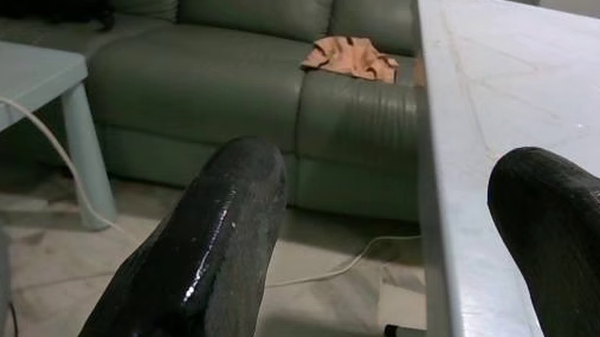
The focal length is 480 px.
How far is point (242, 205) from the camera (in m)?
0.07
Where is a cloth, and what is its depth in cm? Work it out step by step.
Position in the image: (348, 57)
Edges: (312, 50), (398, 64)
Span in the image = sqrt((398 - 312)^2 + (64 - 50)^2) = 87 px
Real span ≈ 23.5 cm
Distance = focal length * real span / span in the image = 480 * 23.5 / 87 = 129.7 cm
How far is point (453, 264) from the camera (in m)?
0.22
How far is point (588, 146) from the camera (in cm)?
36.8
